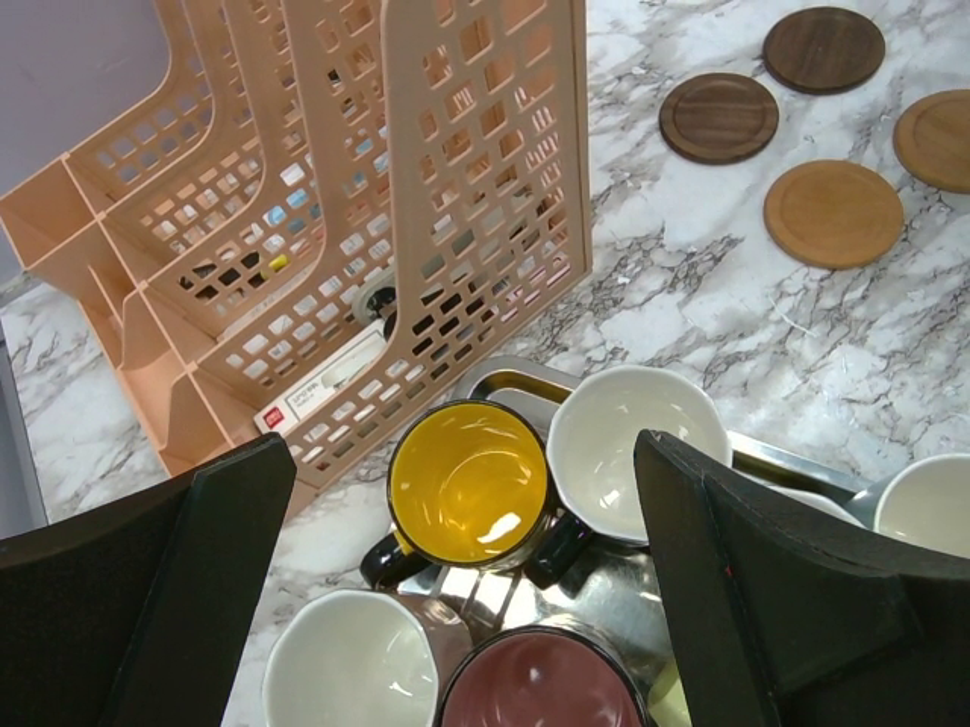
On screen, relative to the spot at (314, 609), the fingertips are higher.
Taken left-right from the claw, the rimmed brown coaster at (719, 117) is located 191 mm to the right.
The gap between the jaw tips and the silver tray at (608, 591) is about 250 mm.
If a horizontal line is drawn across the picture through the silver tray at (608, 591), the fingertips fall above it.
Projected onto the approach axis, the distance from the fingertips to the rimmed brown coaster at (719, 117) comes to 369 mm.
